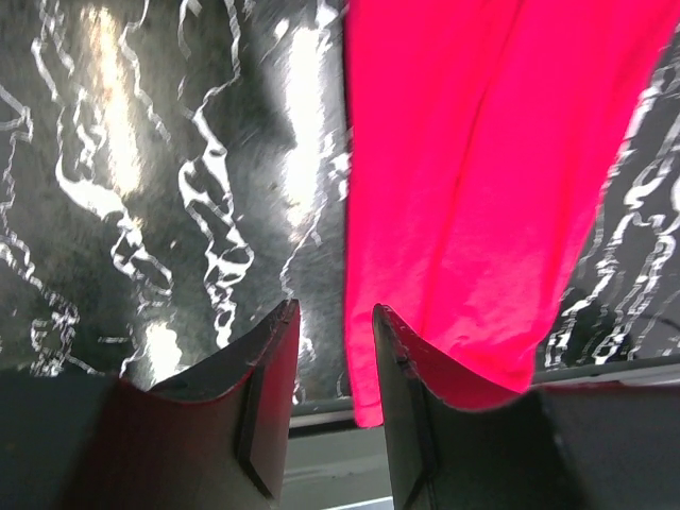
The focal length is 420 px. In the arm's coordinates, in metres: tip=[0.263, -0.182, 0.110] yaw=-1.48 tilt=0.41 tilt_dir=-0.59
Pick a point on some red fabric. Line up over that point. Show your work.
Red fabric: pixel (492, 106)
Spot straight below the gripper: (291, 201)
Gap right in the image ≈ 0.107 m
Gap up in the image ≈ 0.050 m
Image right, in the arm's axes = (cos(yaw), sin(yaw)) = (cos(-1.48), sin(-1.48)) = (0.091, -0.996)
Image up, in the arm's axes = (-sin(yaw), cos(yaw)) = (0.996, 0.091)
Move = gap right × image right + gap up × image up = 0.107 × (0.091, -0.996) + 0.050 × (0.996, 0.091) = (0.060, -0.102) m
Goal = tip + move = (0.263, -0.182) + (0.060, -0.102) = (0.323, -0.284) m
Distance to move = √(0.060² + (-0.102)²) = 0.118 m
Already lined up (within 0.02 m)? 0.118 ≥ 0.02, so no
